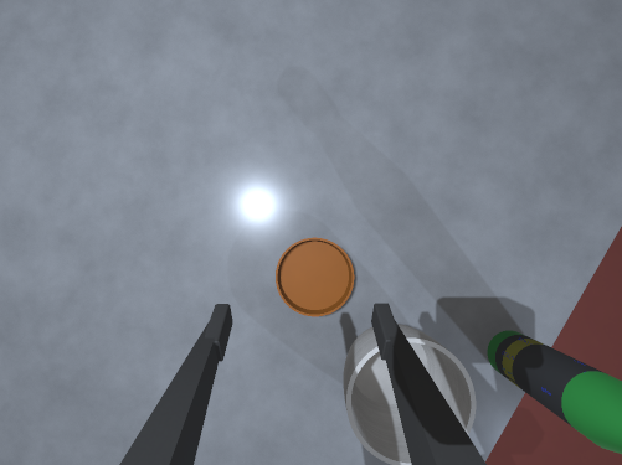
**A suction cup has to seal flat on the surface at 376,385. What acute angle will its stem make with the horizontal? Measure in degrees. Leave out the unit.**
90

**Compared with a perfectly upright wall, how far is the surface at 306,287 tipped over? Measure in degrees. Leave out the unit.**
90

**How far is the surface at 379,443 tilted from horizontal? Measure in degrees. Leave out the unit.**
88

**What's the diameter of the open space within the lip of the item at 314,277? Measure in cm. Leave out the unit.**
8.8

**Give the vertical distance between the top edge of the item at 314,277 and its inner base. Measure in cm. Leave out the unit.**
1.2

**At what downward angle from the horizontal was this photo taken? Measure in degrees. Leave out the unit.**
90

